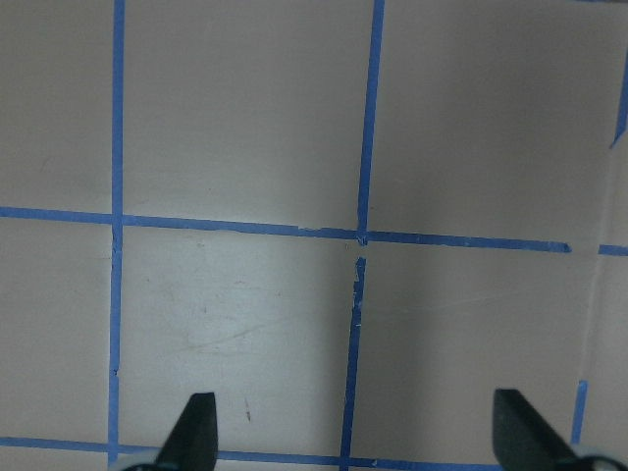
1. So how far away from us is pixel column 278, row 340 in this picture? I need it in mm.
About 459 millimeters
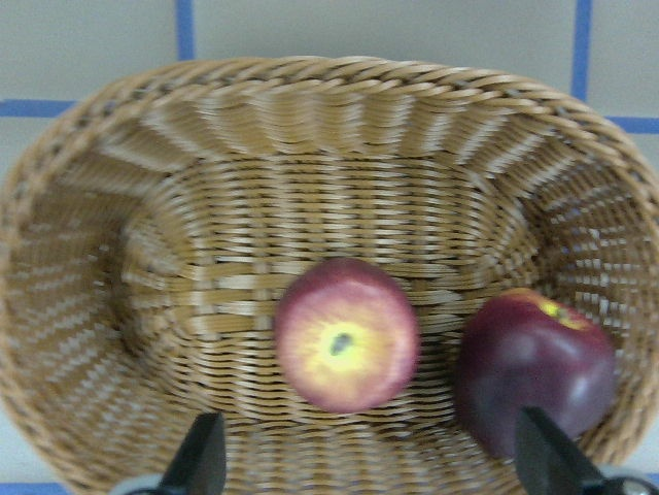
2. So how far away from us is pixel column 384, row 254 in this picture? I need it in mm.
About 291 millimeters
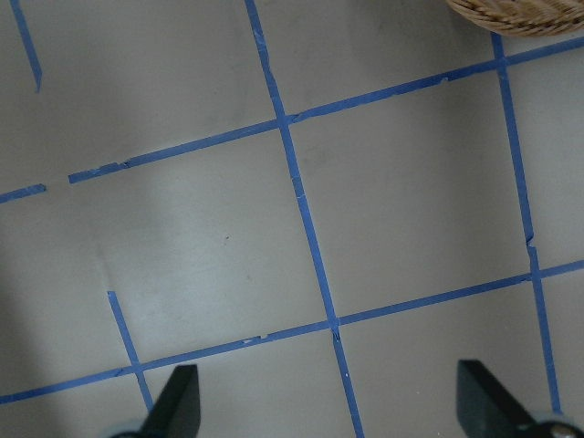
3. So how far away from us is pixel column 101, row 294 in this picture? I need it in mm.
About 500 millimeters
